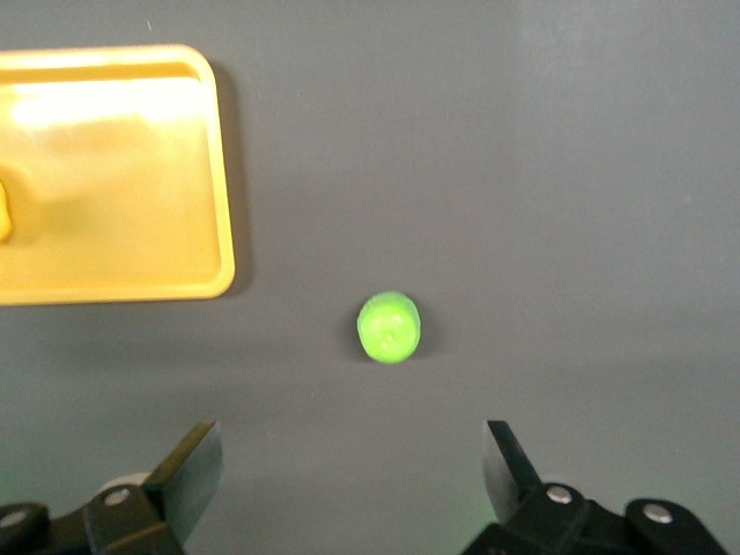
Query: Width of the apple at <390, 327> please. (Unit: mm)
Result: 70
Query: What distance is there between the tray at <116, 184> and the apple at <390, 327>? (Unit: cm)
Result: 35.3
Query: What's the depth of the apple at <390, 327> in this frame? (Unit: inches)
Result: 18.7
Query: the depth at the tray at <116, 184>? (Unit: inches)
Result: 20.0
